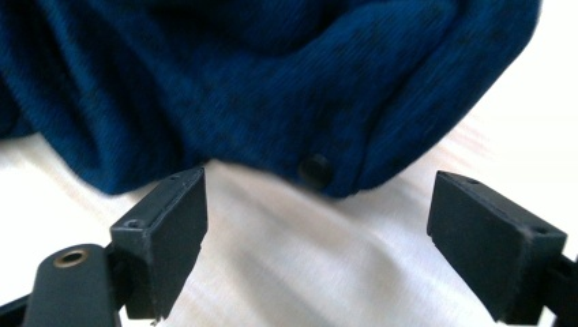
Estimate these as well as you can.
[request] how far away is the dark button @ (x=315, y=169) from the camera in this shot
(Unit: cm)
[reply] About 10.2 centimetres
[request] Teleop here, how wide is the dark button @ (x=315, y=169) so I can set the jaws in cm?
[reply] About 1.2 centimetres
